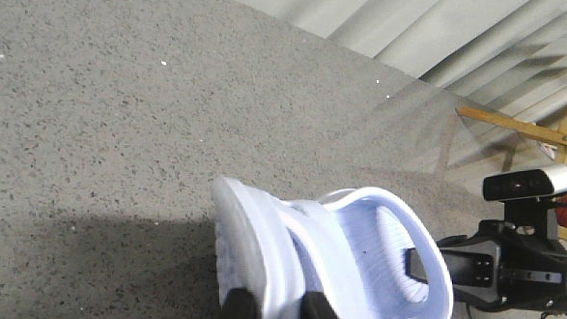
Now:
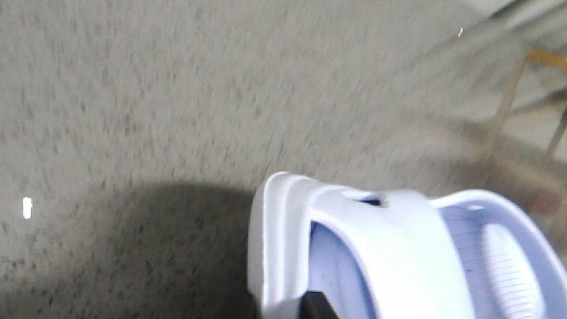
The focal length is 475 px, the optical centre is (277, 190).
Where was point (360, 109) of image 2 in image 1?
[286, 172]
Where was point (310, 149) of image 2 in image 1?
hidden
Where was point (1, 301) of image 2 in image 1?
out of view
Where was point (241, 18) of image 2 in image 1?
[169, 101]
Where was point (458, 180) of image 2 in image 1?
hidden
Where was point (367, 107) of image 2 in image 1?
[293, 169]
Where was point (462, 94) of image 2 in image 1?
[390, 150]
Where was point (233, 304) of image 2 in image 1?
on the gripper
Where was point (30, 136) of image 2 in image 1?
out of view
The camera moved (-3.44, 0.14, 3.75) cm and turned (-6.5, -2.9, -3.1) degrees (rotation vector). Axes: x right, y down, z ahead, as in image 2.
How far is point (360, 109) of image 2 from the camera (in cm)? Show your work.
Same point in image 1: (286, 172)
Lens distortion: small
Corrected for the turn = (286, 172) rotated by (6.5, 2.9, 3.1) degrees = (313, 119)
Shift in x = 313 - 360 = -47 px
Pixels from centre = 313 - 277 = 36 px
Depth = (focal length × move right - pixels from centre × move ahead) / shift = (475 × (-3.44) - 36 × 3.75) / (-47) = (-1634 - 135) / (-47) = -1769 / (-47) = 37.6 cm
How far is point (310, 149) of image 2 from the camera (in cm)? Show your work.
Same point in image 1: hidden, so can't triangulate
Depth ≈ 30.6 cm
